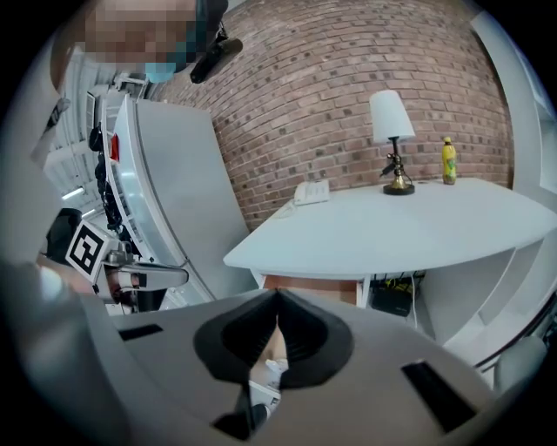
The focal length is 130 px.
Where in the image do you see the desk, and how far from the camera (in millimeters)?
[392,231], 248 millimeters

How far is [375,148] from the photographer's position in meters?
0.548

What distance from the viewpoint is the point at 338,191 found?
70.0 centimetres

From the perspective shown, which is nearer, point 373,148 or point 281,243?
point 281,243

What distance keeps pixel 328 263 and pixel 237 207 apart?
2.676ft

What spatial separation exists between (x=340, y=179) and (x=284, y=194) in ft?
1.167

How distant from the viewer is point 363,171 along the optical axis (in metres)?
0.620

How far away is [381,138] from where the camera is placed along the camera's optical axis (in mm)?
349

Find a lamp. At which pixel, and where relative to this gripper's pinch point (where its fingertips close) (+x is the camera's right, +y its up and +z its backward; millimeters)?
(391, 131), offset (374, 367, -203)

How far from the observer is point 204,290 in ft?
1.950

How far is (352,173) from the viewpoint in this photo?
2.123ft

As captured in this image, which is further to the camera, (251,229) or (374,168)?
(251,229)

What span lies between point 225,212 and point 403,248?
0.857m

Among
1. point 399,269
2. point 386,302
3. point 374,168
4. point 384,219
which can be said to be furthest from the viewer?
point 386,302

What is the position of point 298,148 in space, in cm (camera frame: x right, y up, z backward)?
(10.1, 43.4, -68.6)

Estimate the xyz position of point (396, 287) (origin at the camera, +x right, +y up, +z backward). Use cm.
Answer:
(84.0, -45.9, -72.8)

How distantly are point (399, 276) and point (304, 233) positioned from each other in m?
0.951

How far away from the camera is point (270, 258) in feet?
0.965

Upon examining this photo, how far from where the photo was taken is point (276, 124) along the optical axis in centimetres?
66.1
